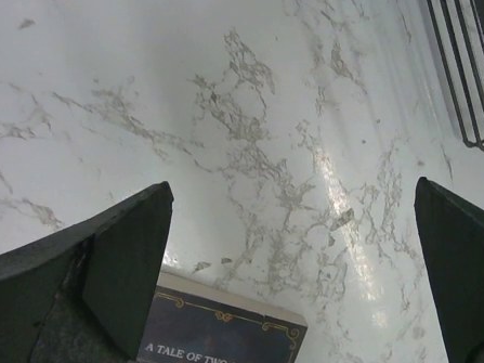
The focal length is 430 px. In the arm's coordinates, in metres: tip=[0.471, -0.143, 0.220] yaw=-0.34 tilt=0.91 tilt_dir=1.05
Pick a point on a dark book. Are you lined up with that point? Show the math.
Dark book: pixel (211, 342)
Spot straight below the gripper: (239, 164)
Gap right in the picture ~ -0.024 m
Gap up in the picture ~ -0.138 m
Picture right, in the arm's axes = (cos(yaw), sin(yaw)) = (cos(-0.34), sin(-0.34)) = (0.943, -0.333)
Picture up, in the arm's axes = (-sin(yaw), cos(yaw)) = (0.333, 0.943)
Move = gap right * picture right + gap up * picture up = -0.024 * (0.943, -0.333) + (-0.138) * (0.333, 0.943) = (-0.069, -0.122) m
Target = tip + move = (0.471, -0.143) + (-0.069, -0.122) = (0.402, -0.265) m
Length of the move = sqrt((-0.069)**2 + (-0.122)**2) = 0.140 m
Lined up (within 0.02 m)? 0.140 >= 0.02, so no
